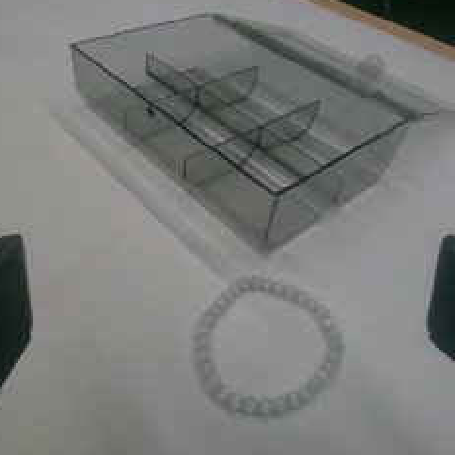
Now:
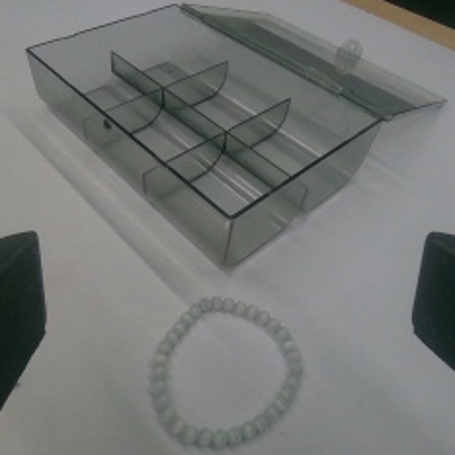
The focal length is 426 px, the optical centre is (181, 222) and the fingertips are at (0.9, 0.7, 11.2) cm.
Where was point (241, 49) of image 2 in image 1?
[271, 56]
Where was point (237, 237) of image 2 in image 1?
[278, 217]
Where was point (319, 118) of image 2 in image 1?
[347, 119]
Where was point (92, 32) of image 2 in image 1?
[132, 33]
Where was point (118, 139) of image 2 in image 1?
[162, 128]
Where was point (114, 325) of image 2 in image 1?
[155, 299]
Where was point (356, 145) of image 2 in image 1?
[387, 141]
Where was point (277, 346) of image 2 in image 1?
[316, 324]
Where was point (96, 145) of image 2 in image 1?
[135, 136]
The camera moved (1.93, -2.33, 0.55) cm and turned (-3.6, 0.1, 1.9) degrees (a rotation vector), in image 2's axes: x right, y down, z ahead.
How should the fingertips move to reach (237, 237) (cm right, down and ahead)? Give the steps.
In image 1: (278, 217)
Lens distortion: small
With the camera's turn undone = (278, 217) rotated by (3.6, -0.1, -1.9) degrees = (277, 187)
Parallax in y = 187 - 237 = -50 px
Pixels from centre = 187 - 222 = -35 px
Depth = (focal length * move down - pixels from centre * move ahead) / parallax = (426 * (-2.33) - (-35) * 0.55) / (-50) = (-992.58 - (-19.25)) / (-50) = -973.33 / (-50) = 19.5 cm
Right of the camera = (x - centre x) * depth / focal length = (237 - 181) * 19.5 / 426 = 2.6 cm
Down from the camera = (y - centre y) * depth / focal length = (237 - 222) * 19.5 / 426 = 0.7 cm
Offset = (right, down, depth) - fingertips = (2.6, 0.7, 19.5) - (0.9, 0.7, 11.2) = (1.7, 0.0, 8.3) cm
If I closed now, would that point be between the fingertips? no
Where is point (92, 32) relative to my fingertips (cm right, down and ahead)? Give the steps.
In image 1: (132, 33)
Lens distortion: small
With the camera's turn undone = (132, 33) rotated by (3.6, -0.1, -1.9) degrees = (123, 2)
Parallax in x = 123 - 92 = 31 px
Pixels from centre = 123 - 181 = -58 px
Depth = (focal length * move right - pixels from centre * move ahead) / parallax = (426 * 1.93 - (-58) * 0.55) / 31 = (822.18 - (-31.9)) / 31 = 854.08 / 31 = 27.6 cm
Right of the camera = (x - centre x) * depth / focal length = (92 - 181) * 27.6 / 426 = -5.8 cm
Down from the camera = (y - centre y) * depth / focal length = (32 - 222) * 27.6 / 426 = -12.3 cm
Offset = (right, down, depth) - fingertips = (-5.8, -12.3, 27.6) - (0.9, 0.7, 11.2) = (-6.7, -13.0, 16.4) cm
If I closed now, would that point be between the fingertips? no
